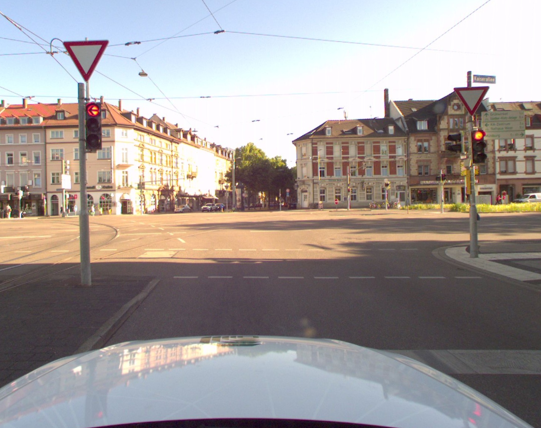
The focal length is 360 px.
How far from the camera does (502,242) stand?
12.2 meters

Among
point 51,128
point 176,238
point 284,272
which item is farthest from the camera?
point 51,128

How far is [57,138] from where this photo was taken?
5367cm

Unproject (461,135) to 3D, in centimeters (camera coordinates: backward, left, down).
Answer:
(-959, -464, -195)

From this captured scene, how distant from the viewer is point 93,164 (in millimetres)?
54505

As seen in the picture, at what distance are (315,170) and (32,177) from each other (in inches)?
1796

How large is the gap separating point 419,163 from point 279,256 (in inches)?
2227

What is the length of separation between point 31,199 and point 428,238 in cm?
5853

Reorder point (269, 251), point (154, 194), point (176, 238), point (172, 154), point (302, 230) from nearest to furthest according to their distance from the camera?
point (269, 251)
point (176, 238)
point (302, 230)
point (154, 194)
point (172, 154)

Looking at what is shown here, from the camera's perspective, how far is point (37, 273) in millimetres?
6894

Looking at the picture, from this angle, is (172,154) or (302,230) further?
(172,154)

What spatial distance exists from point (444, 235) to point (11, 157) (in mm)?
62494

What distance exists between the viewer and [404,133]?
60.0 m

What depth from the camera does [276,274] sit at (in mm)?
7386

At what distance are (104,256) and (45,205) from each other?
55255mm

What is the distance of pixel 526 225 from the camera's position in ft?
62.7

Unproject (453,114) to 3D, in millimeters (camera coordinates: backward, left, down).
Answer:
(-60238, -28172, -15490)

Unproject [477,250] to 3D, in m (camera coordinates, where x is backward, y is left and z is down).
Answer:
(-10.68, -5.50, 0.96)

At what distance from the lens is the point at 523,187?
62450 millimetres

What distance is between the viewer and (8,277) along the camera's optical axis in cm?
656

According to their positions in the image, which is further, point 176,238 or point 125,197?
point 125,197

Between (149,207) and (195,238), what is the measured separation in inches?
2011

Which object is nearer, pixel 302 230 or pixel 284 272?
pixel 284 272
